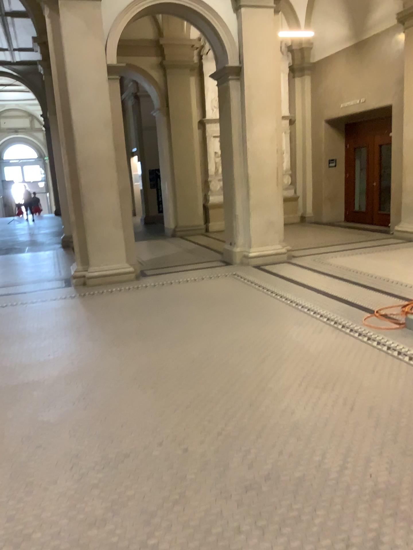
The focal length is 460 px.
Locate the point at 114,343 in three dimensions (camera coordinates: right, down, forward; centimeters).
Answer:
(-86, 71, 433)

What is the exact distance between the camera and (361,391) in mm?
3162

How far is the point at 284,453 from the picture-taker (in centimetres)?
251

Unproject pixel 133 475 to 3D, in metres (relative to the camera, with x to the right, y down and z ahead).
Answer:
(-0.38, 1.08, 2.40)

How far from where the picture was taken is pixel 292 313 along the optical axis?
16.1ft

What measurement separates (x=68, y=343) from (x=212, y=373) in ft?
5.19

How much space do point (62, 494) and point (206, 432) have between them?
88 cm

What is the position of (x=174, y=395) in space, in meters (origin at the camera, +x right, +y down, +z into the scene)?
(-0.22, 0.90, 3.26)

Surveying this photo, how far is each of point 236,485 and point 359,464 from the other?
655 mm

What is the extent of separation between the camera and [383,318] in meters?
4.56

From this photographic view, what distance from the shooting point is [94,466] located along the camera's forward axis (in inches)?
97.8

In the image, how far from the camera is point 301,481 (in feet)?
7.46

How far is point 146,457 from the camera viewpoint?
100 inches

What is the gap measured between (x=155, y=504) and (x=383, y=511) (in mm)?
1041

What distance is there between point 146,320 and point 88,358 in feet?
3.56

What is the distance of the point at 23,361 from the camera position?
402 cm

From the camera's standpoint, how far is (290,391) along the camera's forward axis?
10.6 feet
